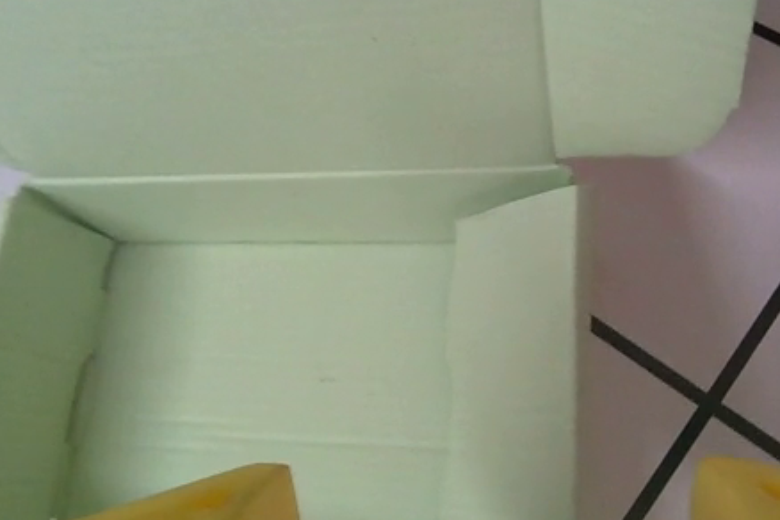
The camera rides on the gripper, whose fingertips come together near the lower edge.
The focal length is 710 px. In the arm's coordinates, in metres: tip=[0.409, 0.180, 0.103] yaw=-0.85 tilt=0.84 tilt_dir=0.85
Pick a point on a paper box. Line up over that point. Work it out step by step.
Paper box: at (292, 52)
Going straight down, the gripper lands at: (541, 502)
Error right in the picture ≈ -0.040 m
Error up in the picture ≈ 0.085 m
Picture right, in the arm's axes = (cos(yaw), sin(yaw)) = (cos(-0.85), sin(-0.85)) = (0.660, -0.751)
Picture up, in the arm's axes = (-sin(yaw), cos(yaw)) = (0.751, 0.660)
Move = error right × picture right + error up × picture up = -0.040 × (0.660, -0.751) + 0.085 × (0.751, 0.660) = (0.037, 0.086) m
New position = tip + move = (0.409, 0.180) + (0.037, 0.086) = (0.446, 0.266) m
Distance to move = √(0.037² + 0.086²) = 0.094 m
Lined up to begin with (within 0.02 m)? 0.094 ≥ 0.02, so no
